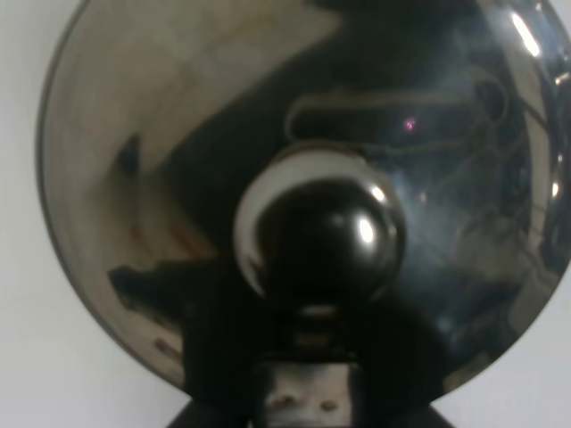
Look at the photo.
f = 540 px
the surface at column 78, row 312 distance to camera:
26 centimeters
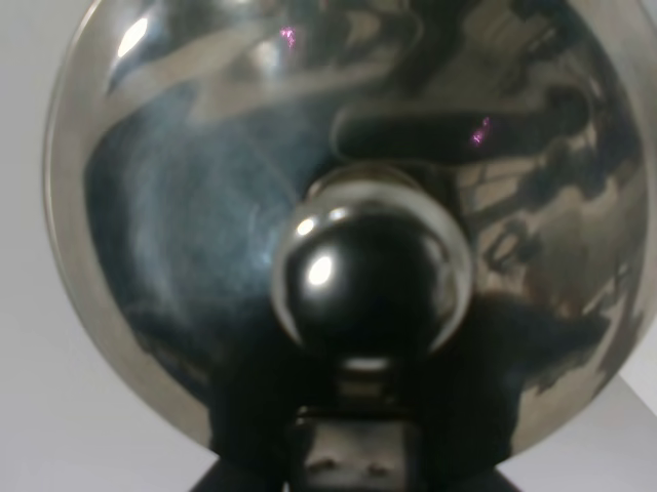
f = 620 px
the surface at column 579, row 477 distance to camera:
31 centimeters
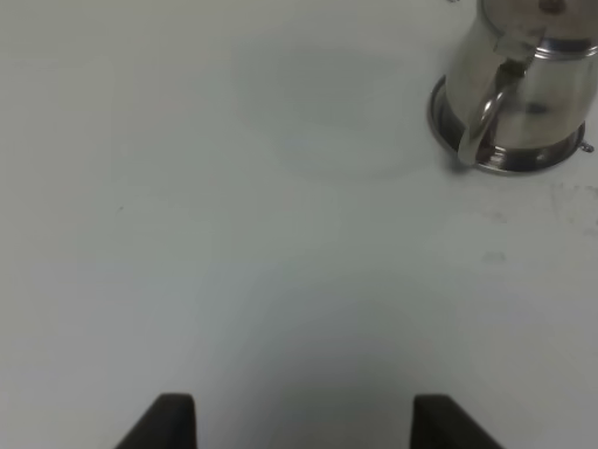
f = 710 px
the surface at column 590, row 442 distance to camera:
34 centimeters
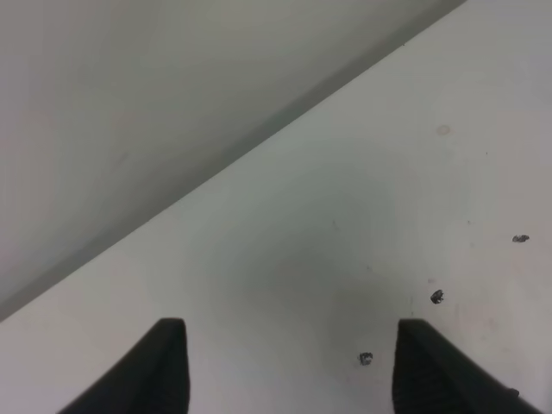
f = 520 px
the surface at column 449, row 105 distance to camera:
41 centimeters
